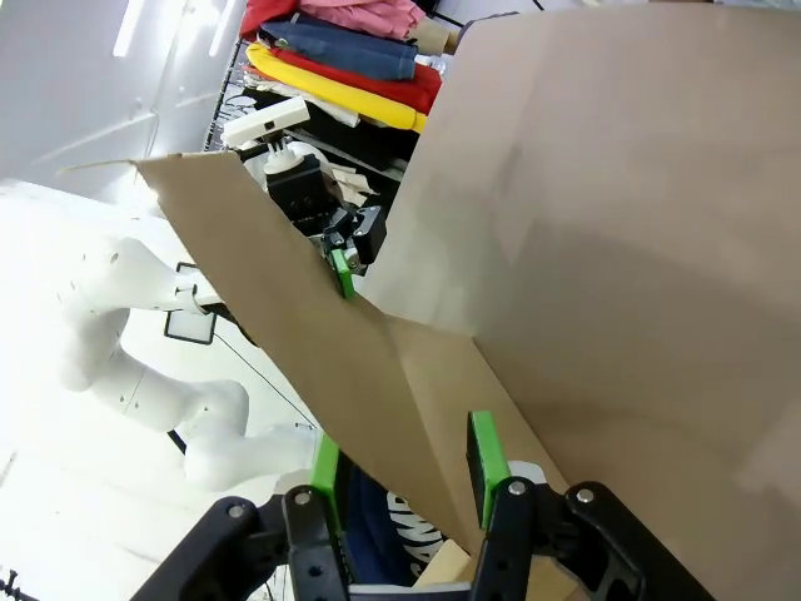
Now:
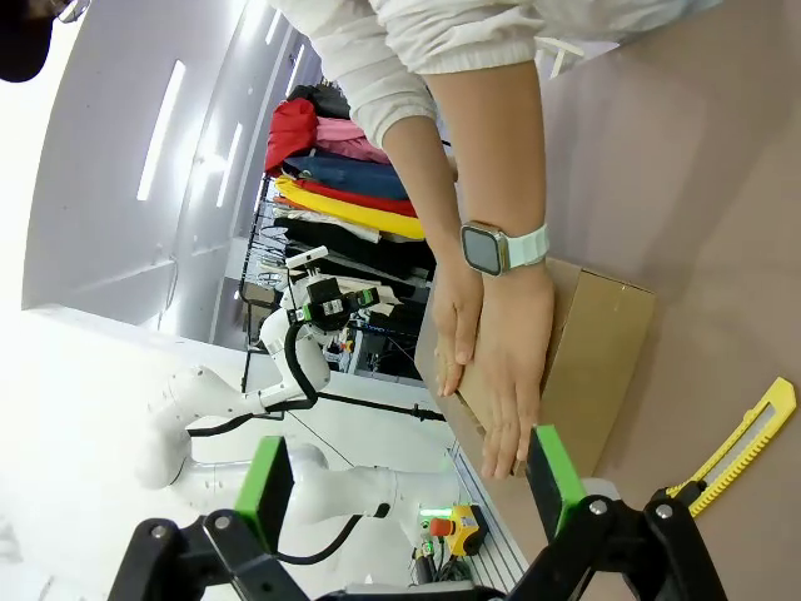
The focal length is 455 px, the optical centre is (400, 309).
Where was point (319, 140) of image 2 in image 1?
[304, 5]
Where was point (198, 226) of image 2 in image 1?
[185, 76]
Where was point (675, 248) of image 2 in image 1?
[686, 516]
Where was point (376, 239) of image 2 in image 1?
[353, 123]
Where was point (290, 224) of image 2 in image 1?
[259, 96]
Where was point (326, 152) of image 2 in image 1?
[311, 17]
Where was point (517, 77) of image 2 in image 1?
moved
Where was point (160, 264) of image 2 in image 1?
[139, 119]
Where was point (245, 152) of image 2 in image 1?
out of view
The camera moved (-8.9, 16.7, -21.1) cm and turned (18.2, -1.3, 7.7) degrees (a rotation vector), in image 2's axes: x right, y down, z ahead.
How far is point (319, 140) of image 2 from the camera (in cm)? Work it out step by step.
In image 1: (304, 5)
Lens distortion: too large to triangulate
Depth by eye ~ 196.7 cm
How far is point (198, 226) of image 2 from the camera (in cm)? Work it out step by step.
In image 1: (185, 76)
Lens distortion: too large to triangulate
Depth by eye ~ 455.1 cm
